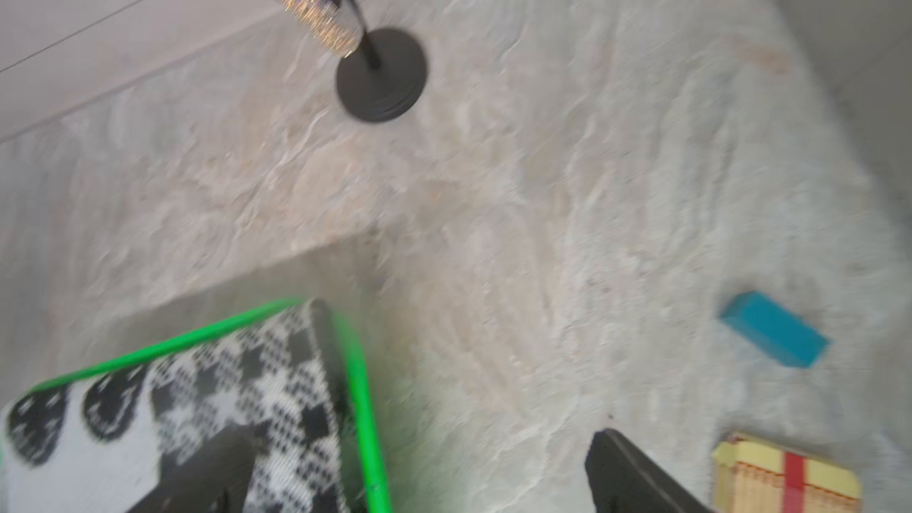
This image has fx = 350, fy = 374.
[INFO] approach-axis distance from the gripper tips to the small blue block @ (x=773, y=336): 0.139 m.
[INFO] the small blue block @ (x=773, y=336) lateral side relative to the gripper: Right.
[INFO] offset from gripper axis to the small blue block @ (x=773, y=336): Right by 0.255 m / down by 0.092 m.
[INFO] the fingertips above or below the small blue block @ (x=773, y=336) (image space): Below.
